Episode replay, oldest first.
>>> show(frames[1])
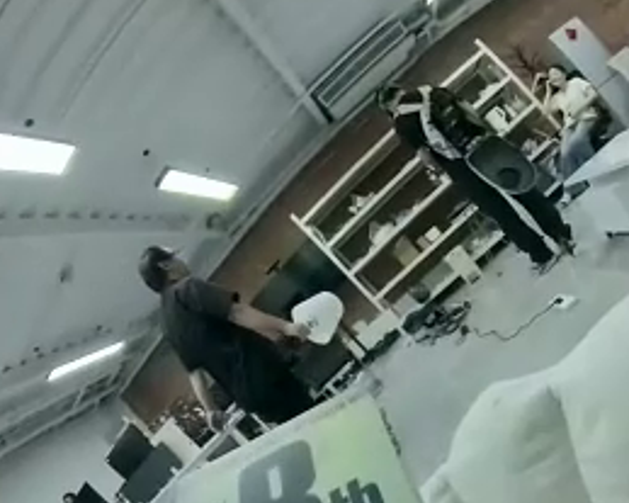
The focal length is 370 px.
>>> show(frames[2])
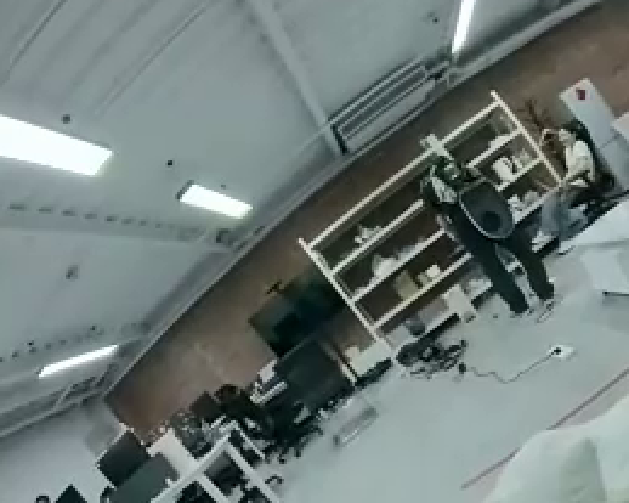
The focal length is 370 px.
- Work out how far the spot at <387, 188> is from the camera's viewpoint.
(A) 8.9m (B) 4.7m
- B
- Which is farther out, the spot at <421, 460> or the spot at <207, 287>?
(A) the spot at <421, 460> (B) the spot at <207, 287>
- B
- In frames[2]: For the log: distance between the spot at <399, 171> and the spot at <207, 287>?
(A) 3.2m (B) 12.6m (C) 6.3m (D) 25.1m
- A
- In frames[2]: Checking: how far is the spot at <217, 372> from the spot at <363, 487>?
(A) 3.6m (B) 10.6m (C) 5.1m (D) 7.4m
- A
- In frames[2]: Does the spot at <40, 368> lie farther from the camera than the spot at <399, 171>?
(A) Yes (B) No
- B
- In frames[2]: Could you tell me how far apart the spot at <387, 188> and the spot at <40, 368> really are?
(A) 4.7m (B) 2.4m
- A
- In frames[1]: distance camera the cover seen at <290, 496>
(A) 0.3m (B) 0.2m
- B
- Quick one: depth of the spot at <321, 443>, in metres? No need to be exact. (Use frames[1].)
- 0.2m
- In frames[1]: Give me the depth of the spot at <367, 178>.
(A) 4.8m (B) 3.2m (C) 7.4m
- A
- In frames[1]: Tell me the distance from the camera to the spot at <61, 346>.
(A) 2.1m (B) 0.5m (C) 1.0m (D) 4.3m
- D
